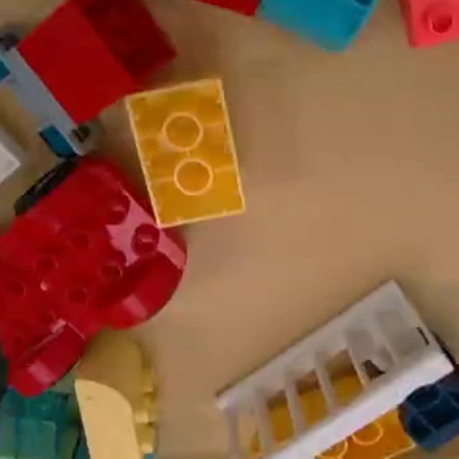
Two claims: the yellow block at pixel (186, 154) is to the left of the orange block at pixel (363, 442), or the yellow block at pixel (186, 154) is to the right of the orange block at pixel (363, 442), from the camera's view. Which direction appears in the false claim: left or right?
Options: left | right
right

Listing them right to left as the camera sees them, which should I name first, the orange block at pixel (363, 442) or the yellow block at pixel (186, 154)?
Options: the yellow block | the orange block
the orange block

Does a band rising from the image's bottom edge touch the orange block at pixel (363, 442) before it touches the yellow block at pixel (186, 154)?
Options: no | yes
yes

